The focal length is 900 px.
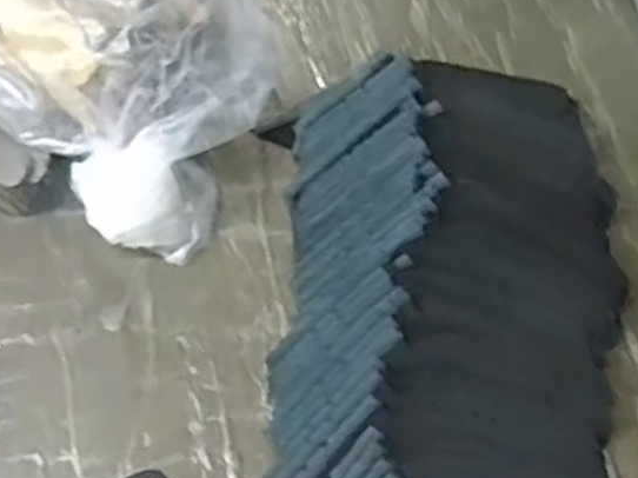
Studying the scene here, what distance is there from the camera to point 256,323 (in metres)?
0.46

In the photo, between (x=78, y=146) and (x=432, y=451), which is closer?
(x=432, y=451)

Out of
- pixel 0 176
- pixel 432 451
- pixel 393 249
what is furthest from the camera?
pixel 0 176

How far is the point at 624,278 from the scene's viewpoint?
44.3 centimetres

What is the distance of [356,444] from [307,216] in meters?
0.12

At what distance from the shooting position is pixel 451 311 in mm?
428

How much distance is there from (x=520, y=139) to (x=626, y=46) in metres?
0.11

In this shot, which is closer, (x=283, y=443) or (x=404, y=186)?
(x=283, y=443)

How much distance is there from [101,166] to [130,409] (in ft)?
0.42

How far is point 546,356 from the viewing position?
41.7 centimetres

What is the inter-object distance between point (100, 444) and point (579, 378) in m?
0.23

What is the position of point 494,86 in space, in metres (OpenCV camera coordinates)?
(0.102, -0.087, 0.520)

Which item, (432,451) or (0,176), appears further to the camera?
(0,176)

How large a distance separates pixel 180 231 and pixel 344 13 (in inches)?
7.14

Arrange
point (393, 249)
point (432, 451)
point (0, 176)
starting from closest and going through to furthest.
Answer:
1. point (432, 451)
2. point (393, 249)
3. point (0, 176)

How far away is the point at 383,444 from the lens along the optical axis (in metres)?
0.40

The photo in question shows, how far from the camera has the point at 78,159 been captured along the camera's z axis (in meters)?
0.49

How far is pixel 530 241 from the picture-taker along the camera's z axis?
0.45 metres

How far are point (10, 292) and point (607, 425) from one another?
0.31m

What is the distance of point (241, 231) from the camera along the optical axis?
1.611 feet

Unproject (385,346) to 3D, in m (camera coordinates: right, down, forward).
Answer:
(0.032, 0.051, 0.420)

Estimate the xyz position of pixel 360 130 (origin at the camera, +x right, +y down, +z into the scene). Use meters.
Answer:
(0.023, -0.057, 0.486)

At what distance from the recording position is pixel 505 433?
1.309 ft
